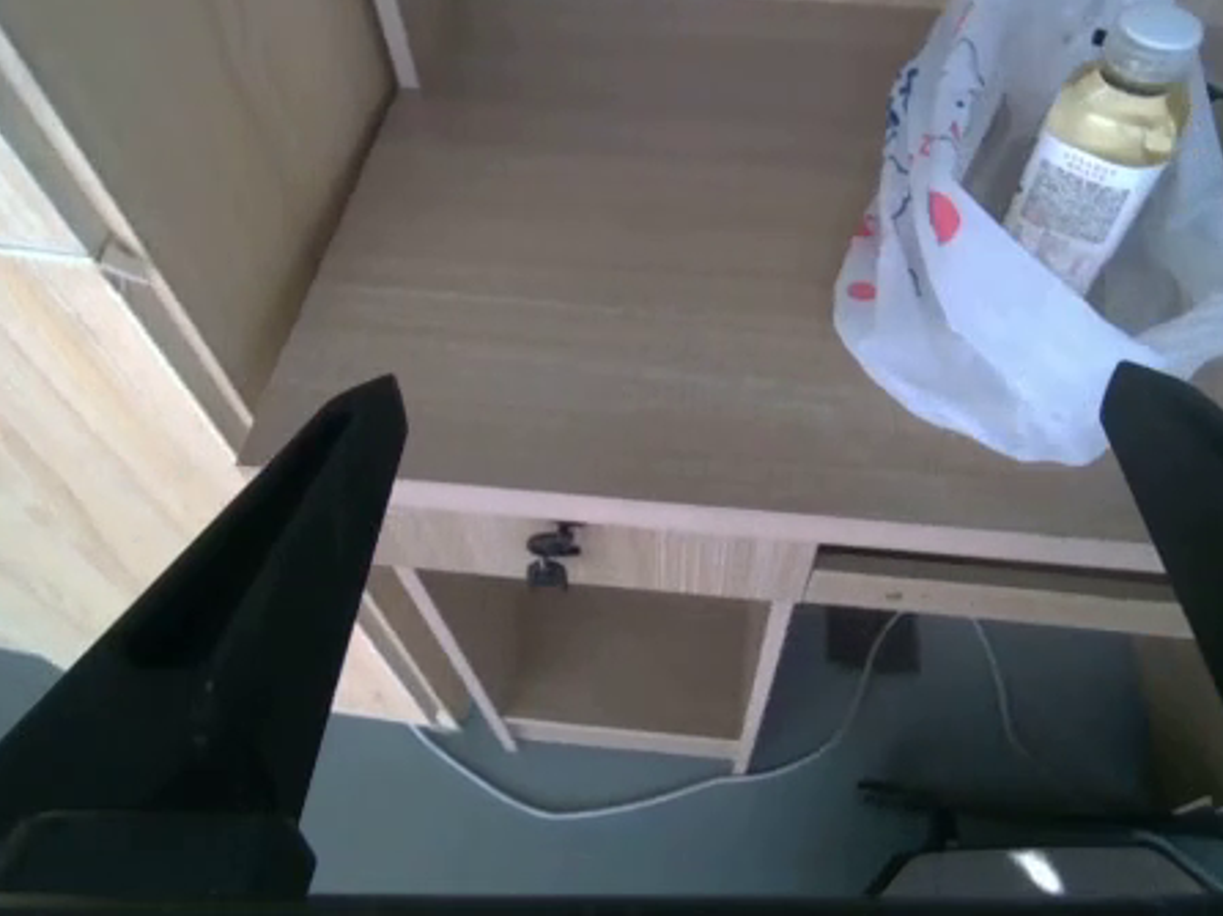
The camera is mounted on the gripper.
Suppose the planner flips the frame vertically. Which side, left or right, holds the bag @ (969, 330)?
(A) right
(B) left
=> (A) right
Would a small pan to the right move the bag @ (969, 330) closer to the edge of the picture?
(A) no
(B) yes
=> (A) no
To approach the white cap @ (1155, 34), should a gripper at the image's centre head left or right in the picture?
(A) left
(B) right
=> (B) right
